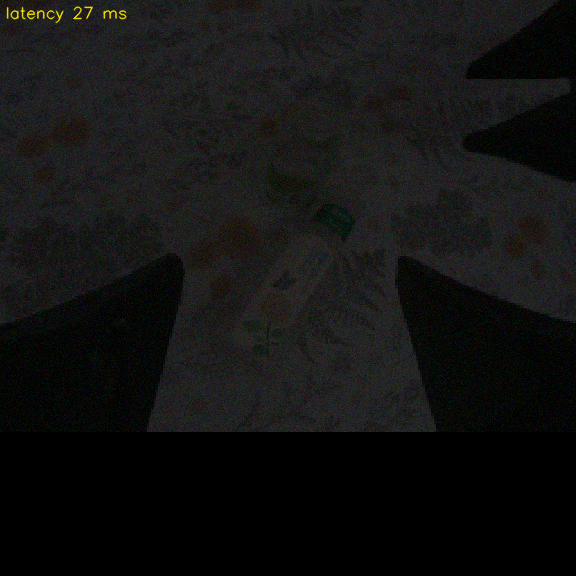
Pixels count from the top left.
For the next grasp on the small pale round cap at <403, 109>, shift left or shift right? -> Right, that's it.
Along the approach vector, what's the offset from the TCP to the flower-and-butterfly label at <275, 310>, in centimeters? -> It's 5.0 cm.
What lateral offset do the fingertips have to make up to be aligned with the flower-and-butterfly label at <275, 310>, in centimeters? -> Looks like 1.0 cm left.
